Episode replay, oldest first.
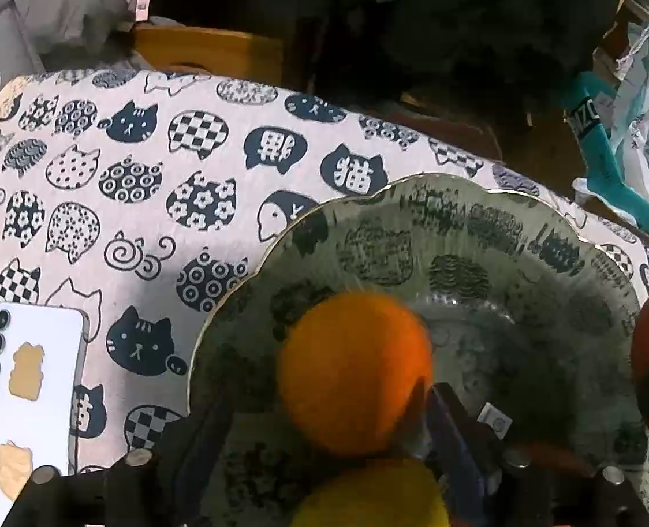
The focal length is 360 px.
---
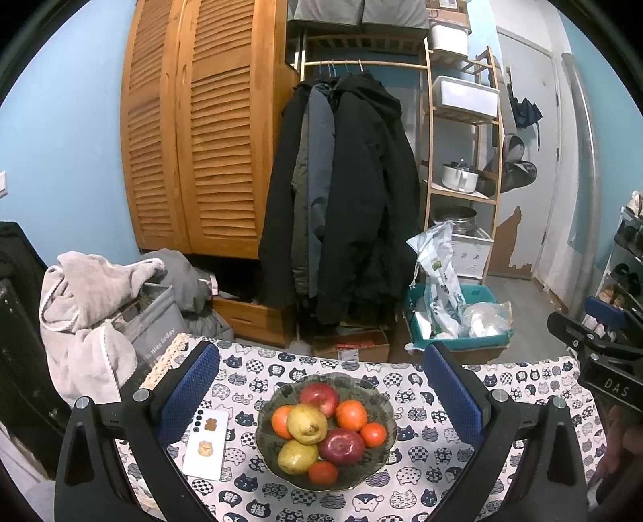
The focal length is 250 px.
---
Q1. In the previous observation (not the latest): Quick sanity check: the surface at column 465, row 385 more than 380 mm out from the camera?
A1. nope

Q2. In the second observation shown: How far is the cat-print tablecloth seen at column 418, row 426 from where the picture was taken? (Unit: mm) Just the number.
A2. 363

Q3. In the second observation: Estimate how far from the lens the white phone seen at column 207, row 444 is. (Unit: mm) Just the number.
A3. 337

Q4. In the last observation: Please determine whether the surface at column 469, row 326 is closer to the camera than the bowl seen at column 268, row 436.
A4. nope

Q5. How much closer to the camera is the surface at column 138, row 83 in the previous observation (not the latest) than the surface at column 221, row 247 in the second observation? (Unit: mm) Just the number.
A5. 650

